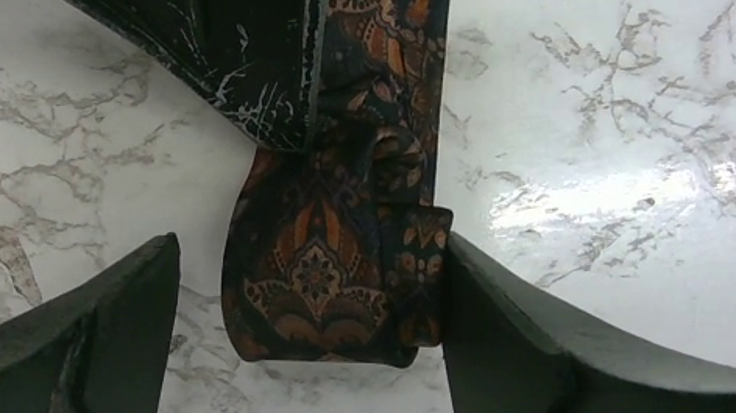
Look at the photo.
### distance gripper fingertips→the fabric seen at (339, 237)? Answer in a sentence.
From the end effector fingertips to the fabric it is 23 mm.

